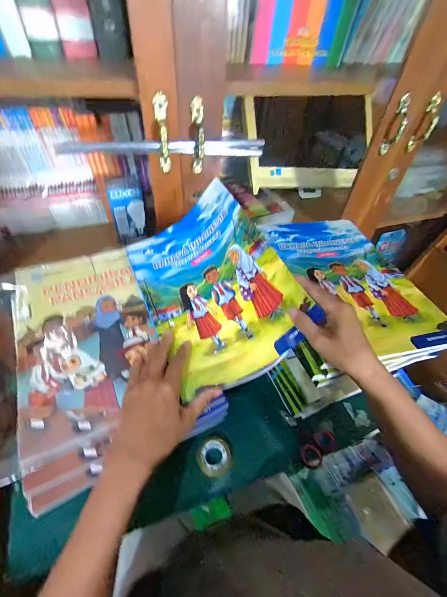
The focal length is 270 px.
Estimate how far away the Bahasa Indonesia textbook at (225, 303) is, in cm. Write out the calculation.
Opposite edges: (160, 232), (265, 370)
True size: about 24.8 cm
Apparent size = sqrt((265 - 160)^2 + (370 - 232)^2) = 173 px
Distance from the camera = focal length * true size / apparent size = 270 * 24.8 / 173 = 38.7 cm
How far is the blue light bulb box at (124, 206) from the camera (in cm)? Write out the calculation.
Opposite edges: (120, 178), (136, 241)
True size: about 15.3 cm
Apparent size = sqrt((136 - 120)^2 + (241 - 178)^2) = 65 px
Distance from the camera = focal length * true size / apparent size = 270 * 15.3 / 65 = 63.6 cm
